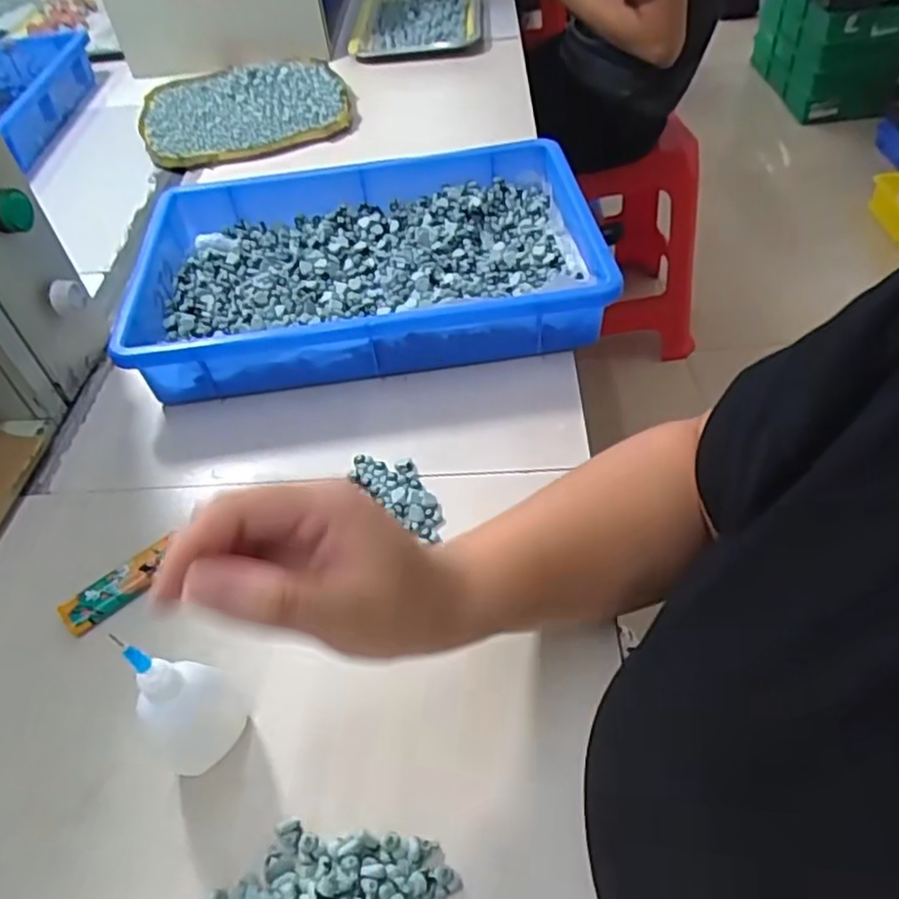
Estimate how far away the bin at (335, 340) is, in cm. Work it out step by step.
Opposite edges: (112, 334), (619, 266)
Physical size: about 42.8 cm
Apparent size = sqrt((619 - 112)^2 + (334 - 266)^2) = 512 px
Focal length: about 700 px
Distance = focal length * physical size / apparent size = 700 * 42.8 / 512 = 58.5 cm
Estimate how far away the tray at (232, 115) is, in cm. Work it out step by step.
Opposite edges: (139, 134), (349, 90)
Physical size: about 27.3 cm
Apparent size = sqrt((349 - 139)^2 + (134 - 90)^2) = 215 px
Distance = focal length * physical size / apparent size = 700 * 27.3 / 215 = 88.9 cm
